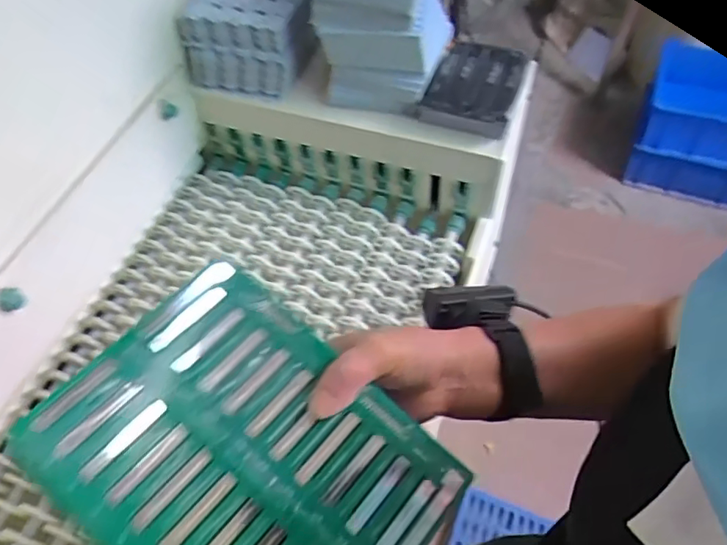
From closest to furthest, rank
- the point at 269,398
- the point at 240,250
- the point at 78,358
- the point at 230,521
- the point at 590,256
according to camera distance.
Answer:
the point at 230,521 → the point at 269,398 → the point at 78,358 → the point at 240,250 → the point at 590,256

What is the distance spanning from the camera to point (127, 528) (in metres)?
0.298

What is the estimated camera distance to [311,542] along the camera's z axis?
1.016 feet

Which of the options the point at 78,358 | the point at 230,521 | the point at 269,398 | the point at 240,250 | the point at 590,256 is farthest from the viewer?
the point at 590,256

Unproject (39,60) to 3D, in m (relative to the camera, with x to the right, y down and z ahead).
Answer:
(-0.393, -0.257, 0.709)

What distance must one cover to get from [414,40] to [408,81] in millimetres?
49

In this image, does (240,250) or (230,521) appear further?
(240,250)

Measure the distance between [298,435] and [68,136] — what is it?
2.089 ft

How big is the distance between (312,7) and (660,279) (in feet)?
4.802

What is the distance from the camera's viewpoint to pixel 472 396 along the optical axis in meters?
0.389

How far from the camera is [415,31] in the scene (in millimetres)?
595

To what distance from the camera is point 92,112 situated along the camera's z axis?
76.6 centimetres

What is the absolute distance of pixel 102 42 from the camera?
0.703m

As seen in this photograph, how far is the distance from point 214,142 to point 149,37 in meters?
0.152

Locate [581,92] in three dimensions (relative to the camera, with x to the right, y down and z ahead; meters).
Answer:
(0.665, -0.549, 1.787)

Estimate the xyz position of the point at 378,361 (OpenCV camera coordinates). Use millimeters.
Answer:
(9, 54, 352)

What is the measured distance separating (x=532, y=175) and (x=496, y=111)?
1.072 meters

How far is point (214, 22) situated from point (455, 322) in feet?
1.570

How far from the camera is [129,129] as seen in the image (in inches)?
28.03

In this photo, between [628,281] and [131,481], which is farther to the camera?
[628,281]

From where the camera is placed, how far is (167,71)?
2.398 feet

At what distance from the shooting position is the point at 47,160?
795 mm
